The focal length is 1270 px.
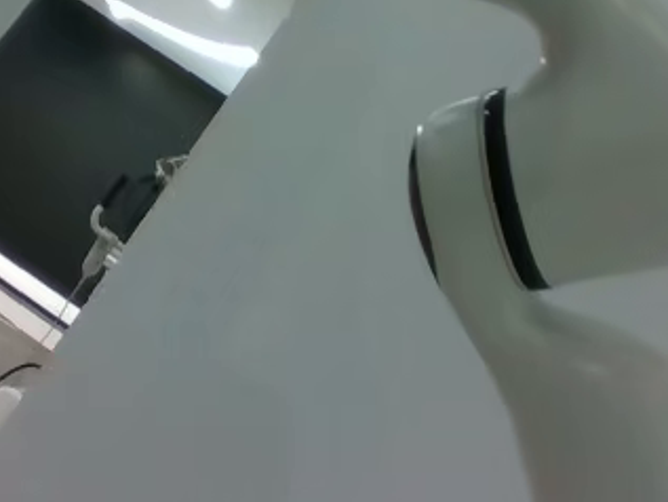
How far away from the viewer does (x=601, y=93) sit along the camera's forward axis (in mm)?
367

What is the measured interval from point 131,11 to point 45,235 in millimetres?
693

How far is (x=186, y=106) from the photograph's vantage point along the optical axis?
3632 mm

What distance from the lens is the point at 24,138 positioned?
3696 mm

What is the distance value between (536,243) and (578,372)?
0.043 metres

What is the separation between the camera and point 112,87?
3.662m

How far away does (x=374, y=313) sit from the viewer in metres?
0.758

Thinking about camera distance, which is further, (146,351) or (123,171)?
(123,171)

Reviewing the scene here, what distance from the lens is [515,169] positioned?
0.376 metres

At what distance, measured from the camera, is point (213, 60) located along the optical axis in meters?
3.507

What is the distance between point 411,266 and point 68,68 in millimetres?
3085

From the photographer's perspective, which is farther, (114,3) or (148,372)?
(114,3)

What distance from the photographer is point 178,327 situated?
0.770 metres

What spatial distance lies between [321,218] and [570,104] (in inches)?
15.94

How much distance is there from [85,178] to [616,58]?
339.2 centimetres

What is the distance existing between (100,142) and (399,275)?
3003 millimetres

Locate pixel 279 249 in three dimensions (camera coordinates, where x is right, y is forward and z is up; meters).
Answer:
(-0.033, 0.768, 0.001)

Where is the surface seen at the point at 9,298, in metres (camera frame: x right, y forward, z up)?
(-0.957, 3.763, -0.139)

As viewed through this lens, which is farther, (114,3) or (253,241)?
(114,3)

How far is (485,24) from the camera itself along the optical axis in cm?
76.7

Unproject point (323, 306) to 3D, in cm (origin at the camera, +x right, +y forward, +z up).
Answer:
(-0.6, 76.2, -3.3)
